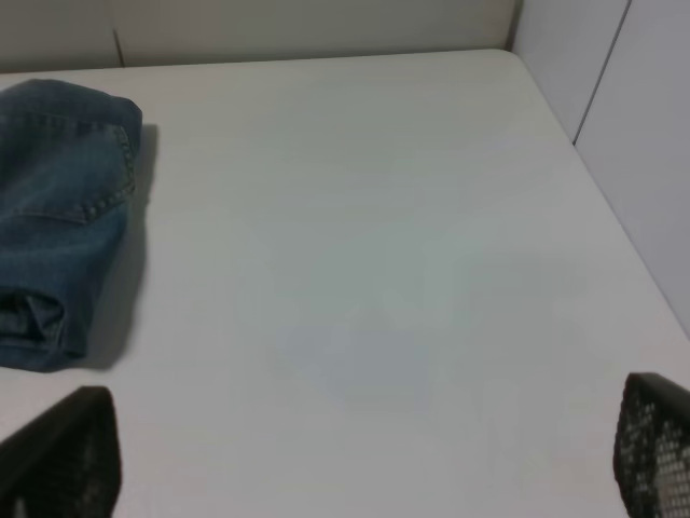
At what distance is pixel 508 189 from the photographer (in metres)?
0.56

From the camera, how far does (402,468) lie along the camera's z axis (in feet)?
1.27

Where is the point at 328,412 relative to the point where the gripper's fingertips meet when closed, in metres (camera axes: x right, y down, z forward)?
(-0.014, 0.065, 0.288)

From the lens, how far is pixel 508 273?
0.49 metres

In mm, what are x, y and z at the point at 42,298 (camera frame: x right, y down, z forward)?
(-187, 23, 407)

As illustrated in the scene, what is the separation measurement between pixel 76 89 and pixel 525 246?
0.39 meters

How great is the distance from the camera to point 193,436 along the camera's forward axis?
39.4 cm

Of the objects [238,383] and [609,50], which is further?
[609,50]

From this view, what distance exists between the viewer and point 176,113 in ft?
1.98

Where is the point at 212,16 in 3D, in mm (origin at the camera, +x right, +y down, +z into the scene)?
(-128, -233, 634)

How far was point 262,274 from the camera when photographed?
48.1 centimetres

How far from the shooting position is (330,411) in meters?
0.41

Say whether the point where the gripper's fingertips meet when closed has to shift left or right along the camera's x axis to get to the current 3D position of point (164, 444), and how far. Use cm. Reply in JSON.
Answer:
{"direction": "left", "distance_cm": 11.0}

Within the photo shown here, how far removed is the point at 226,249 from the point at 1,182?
7.03 inches

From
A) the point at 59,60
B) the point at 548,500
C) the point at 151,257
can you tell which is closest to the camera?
the point at 548,500

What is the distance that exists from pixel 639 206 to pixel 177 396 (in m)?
0.37

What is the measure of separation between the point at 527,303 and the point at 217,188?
261mm

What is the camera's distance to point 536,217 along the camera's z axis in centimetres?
53.7

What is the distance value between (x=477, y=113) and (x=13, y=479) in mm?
592

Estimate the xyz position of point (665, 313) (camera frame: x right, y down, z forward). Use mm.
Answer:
(229, 38, 477)

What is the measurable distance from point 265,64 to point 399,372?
37.7 cm

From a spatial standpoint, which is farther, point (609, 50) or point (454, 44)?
point (454, 44)

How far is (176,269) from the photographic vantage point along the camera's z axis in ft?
1.57

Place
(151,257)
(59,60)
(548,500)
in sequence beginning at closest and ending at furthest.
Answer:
(548,500) → (151,257) → (59,60)

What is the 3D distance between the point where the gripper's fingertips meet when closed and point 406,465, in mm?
285

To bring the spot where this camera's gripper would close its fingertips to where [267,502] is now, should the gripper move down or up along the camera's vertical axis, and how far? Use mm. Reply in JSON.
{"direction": "down", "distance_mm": 106}
